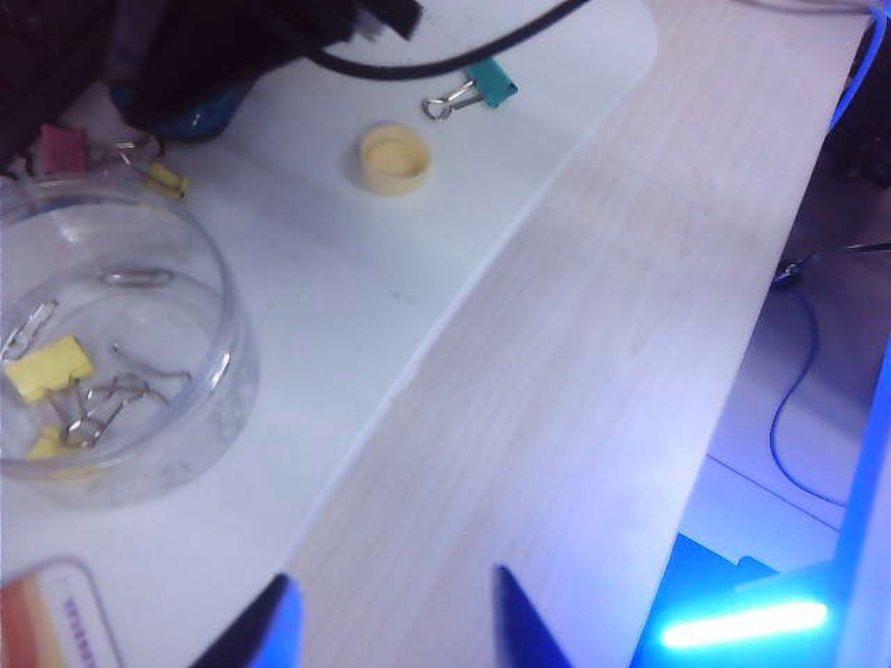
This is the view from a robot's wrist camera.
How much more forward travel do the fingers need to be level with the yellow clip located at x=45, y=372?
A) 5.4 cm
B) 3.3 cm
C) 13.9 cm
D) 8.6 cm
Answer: C
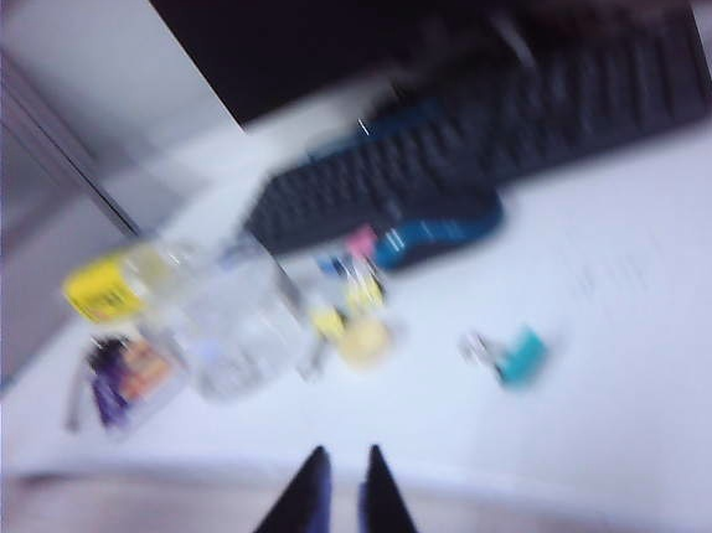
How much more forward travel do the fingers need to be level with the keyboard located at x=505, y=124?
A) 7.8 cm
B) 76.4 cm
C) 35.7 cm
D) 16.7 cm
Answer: C
